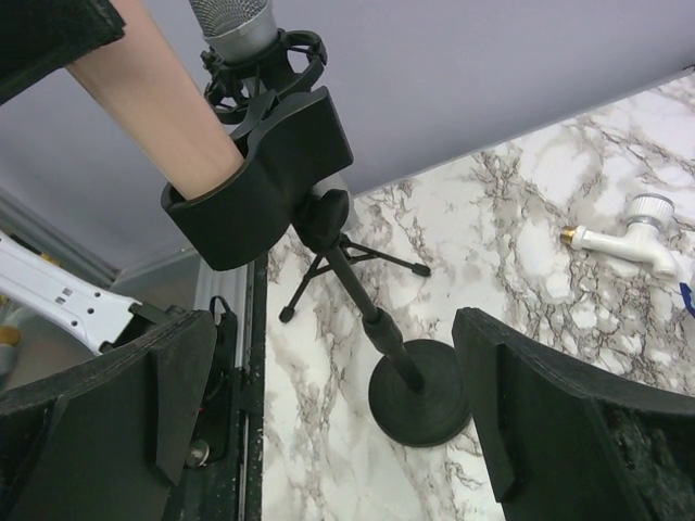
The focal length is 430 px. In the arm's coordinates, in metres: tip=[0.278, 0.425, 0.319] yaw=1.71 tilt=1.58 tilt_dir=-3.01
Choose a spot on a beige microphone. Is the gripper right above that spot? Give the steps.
Beige microphone: pixel (136, 76)
Where the gripper would land: (461, 499)
Error right in the picture ≈ -0.042 m
Error up in the picture ≈ 0.059 m
Picture right, in the arm's axes = (cos(yaw), sin(yaw)) = (cos(1.71), sin(1.71)) = (-0.139, 0.990)
Picture up, in the arm's axes = (-sin(yaw), cos(yaw)) = (-0.990, -0.139)
Move = error right × picture right + error up × picture up = -0.042 × (-0.139, 0.990) + 0.059 × (-0.990, -0.139) = (-0.053, -0.050) m
Target = tip + move = (0.278, 0.425) + (-0.053, -0.050) = (0.225, 0.375) m
Distance to move = √((-0.053)² + (-0.050)²) = 0.073 m
Lined up (within 0.02 m)? 0.073 ≥ 0.02, so no
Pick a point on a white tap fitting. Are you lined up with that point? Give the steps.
White tap fitting: pixel (649, 211)
Where the gripper would land: (461, 499)
Error right in the picture ≈ 0.236 m
Error up in the picture ≈ 0.228 m
Picture right, in the arm's axes = (cos(yaw), sin(yaw)) = (cos(1.71), sin(1.71)) = (-0.139, 0.990)
Picture up, in the arm's axes = (-sin(yaw), cos(yaw)) = (-0.990, -0.139)
Move = error right × picture right + error up × picture up = 0.236 × (-0.139, 0.990) + 0.228 × (-0.990, -0.139) = (-0.259, 0.202) m
Target = tip + move = (0.278, 0.425) + (-0.259, 0.202) = (0.019, 0.627) m
Distance to move = √((-0.259)² + 0.202²) = 0.328 m
Lined up (within 0.02 m)? 0.328 ≥ 0.02, so no
